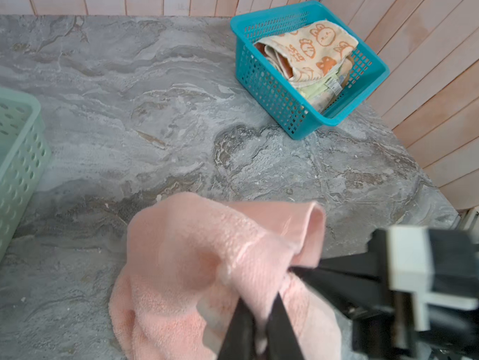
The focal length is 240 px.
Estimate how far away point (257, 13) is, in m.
0.472
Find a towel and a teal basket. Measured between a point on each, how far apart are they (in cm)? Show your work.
Towel: at (307, 53), depth ≈ 57.1 cm
Teal basket: at (257, 75), depth ≈ 45.3 cm
Difference across the image ≈ 14.9 cm
Depth difference = 57.1 − 45.3 = 11.8 cm
Total distance = √(difference across the image² + depth difference²) = √(14.9² + 11.8²) = 19.0 cm
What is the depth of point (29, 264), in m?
0.253
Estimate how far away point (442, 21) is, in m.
0.570
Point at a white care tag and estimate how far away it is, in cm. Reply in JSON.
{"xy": [333, 84], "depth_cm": 58.4}
